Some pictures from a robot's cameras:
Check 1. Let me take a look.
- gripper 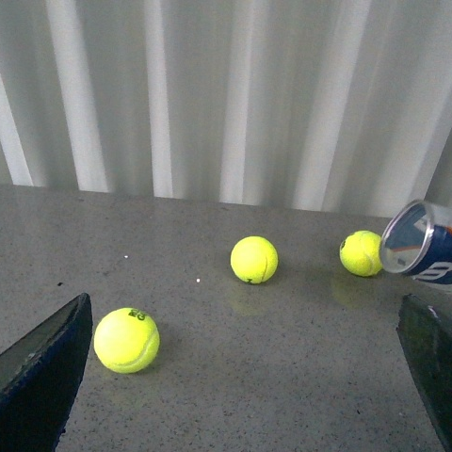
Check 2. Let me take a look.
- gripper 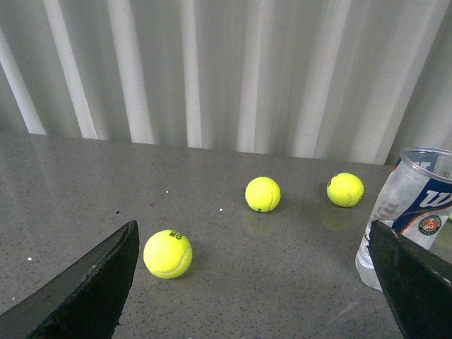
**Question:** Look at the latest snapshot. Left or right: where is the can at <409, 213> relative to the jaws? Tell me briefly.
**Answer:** Right, that's it.

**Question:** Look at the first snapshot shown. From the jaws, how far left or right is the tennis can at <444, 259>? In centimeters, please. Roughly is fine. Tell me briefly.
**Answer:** Maybe 20 cm right.

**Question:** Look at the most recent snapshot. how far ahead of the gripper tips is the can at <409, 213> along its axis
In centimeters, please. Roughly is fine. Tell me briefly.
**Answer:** The can at <409, 213>: 19 cm.

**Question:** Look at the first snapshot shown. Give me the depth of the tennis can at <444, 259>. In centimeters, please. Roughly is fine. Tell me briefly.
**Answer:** 33 cm.

